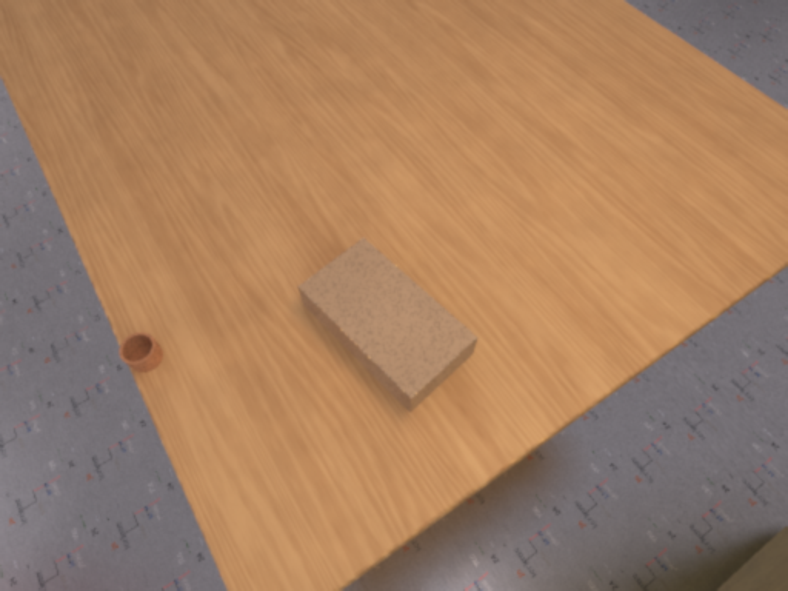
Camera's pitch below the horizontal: 60 deg
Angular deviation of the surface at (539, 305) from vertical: 90 deg
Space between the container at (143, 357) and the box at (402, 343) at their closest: 141 mm
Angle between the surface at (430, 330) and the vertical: 90 deg
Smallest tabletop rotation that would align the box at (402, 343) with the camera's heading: 43 deg
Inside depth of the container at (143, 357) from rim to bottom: 20 mm
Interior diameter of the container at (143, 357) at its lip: 27 mm
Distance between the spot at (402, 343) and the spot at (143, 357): 250 mm
